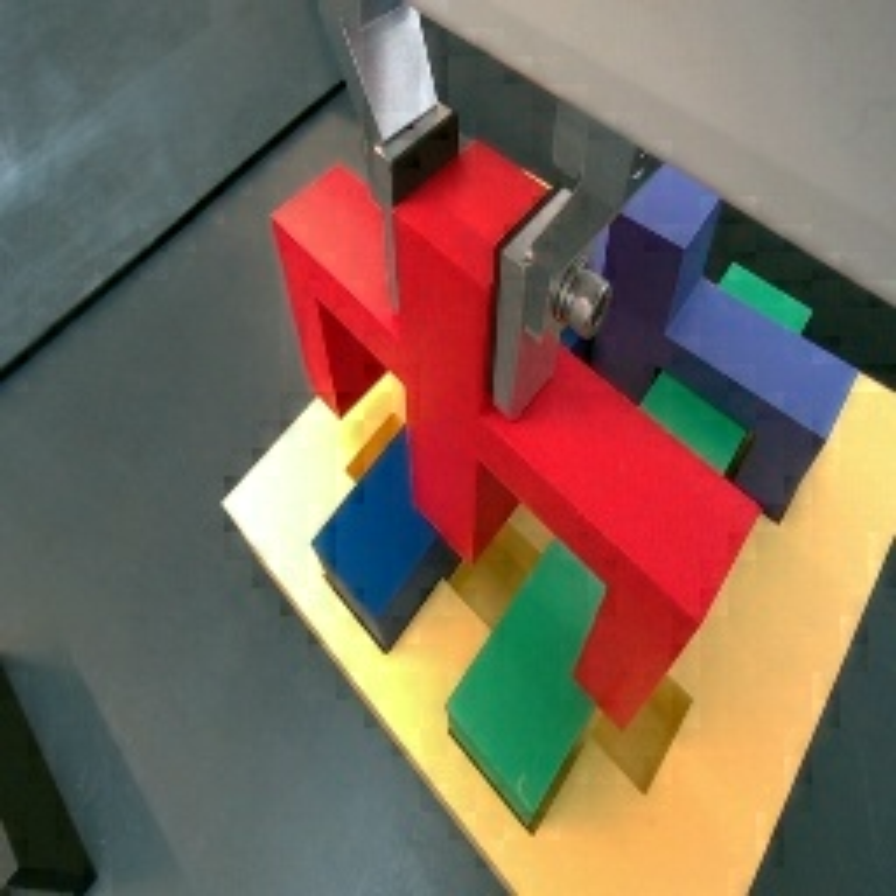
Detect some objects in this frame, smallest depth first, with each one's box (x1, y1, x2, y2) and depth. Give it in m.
- green block: [448, 542, 606, 826]; 0.179 m
- purple block: [592, 164, 721, 402]; 0.199 m
- yellow board: [224, 378, 896, 896]; 0.201 m
- purple block: [668, 280, 854, 518]; 0.202 m
- blue block: [592, 168, 854, 518]; 0.203 m
- blue block: [312, 434, 458, 651]; 0.208 m
- green block: [640, 374, 746, 472]; 0.217 m
- green block: [718, 262, 812, 332]; 0.245 m

